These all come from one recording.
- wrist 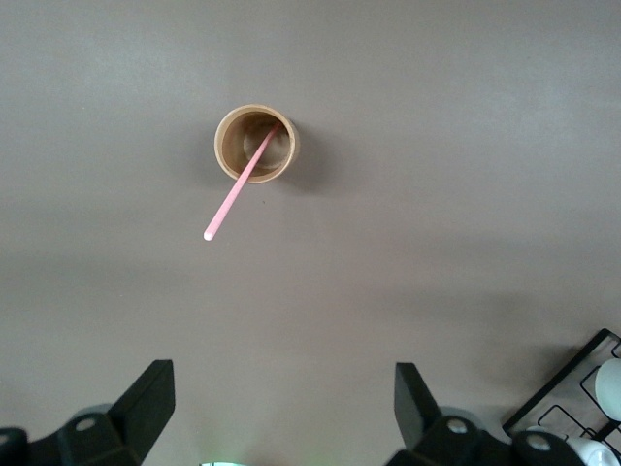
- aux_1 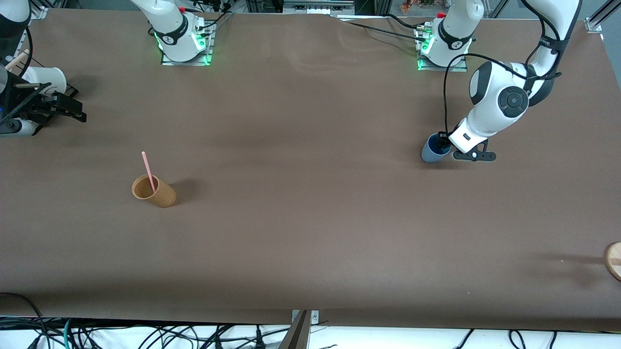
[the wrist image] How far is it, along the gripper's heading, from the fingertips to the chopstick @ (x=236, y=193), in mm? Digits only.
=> 213
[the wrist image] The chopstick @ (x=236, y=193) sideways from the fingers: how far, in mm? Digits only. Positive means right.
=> -62
